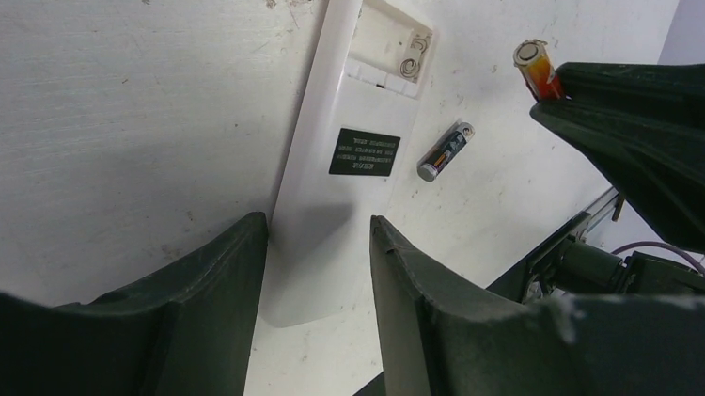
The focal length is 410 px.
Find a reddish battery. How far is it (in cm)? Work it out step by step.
Pixel: (531, 61)
Edges: (524, 76), (552, 66)
Apparent size = sqrt((552 - 524)^2 + (76 - 66)^2) = 30 px
Actual size ≈ 1.0 cm
Distance = focal length * actual size / apparent size = 410 * 1.0 / 30 = 13.7 cm
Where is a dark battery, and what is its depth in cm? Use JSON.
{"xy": [448, 147], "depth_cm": 22.1}
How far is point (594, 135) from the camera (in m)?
0.144
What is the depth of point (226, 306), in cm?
9.4
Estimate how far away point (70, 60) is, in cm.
9.6
